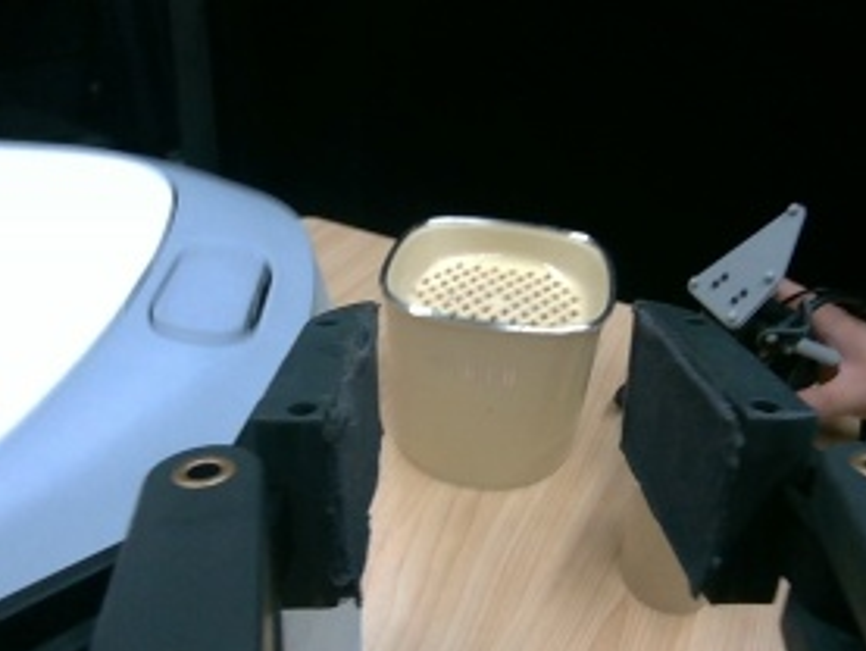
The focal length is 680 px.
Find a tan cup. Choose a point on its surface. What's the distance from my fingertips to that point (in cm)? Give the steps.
Where the fingertips would meet: pixel (489, 346), depth ≈ 10.8 cm
Tan cup: pixel (498, 289), depth ≈ 46.3 cm
Forward = object depth - fingertip depth = 46.3 - 10.8 = 35.5 cm
Right of the fingertips ≈ 2.1 cm
Down from the fingertips ≈ -5.4 cm
Straight-line distance = sqrt(forward^2 + right^2 + down^2) = sqrt(35.5^2 + 2.1^2 + (-5.4)^2) = 36.0 cm
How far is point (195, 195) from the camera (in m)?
0.187
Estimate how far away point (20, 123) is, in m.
1.667
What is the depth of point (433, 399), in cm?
42.0
